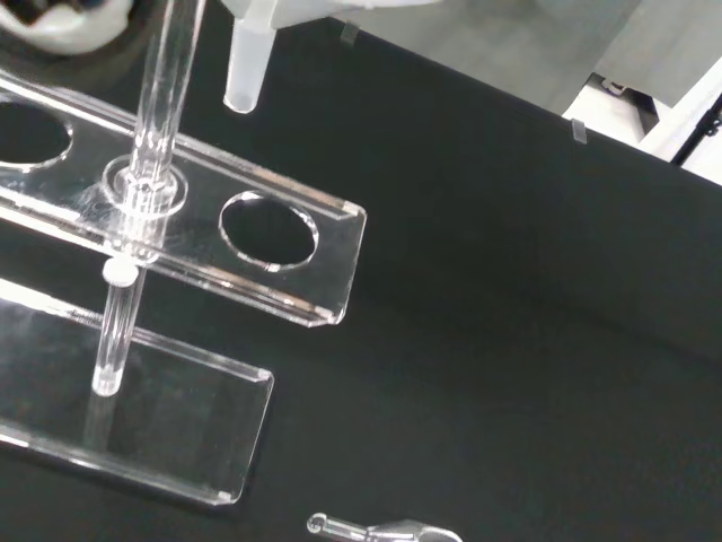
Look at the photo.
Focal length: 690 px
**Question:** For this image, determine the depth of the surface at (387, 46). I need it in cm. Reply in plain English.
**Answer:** In camera coordinates, the surface at (387, 46) has a depth of 81.5 centimeters.

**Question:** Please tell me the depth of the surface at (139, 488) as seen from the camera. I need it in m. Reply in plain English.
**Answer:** Relative to the camera, the surface at (139, 488) sits at a depth of 0.403 meters.

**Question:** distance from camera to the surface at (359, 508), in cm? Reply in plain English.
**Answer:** The distance between the lens and the surface at (359, 508) is 44.6 centimeters.

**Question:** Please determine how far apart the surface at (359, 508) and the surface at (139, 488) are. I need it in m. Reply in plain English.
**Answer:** distance from the surface at (359, 508) to the surface at (139, 488) is roughly 0.137 meters

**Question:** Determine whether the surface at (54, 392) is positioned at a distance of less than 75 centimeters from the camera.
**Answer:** yes

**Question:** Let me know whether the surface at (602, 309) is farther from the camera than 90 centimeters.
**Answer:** no

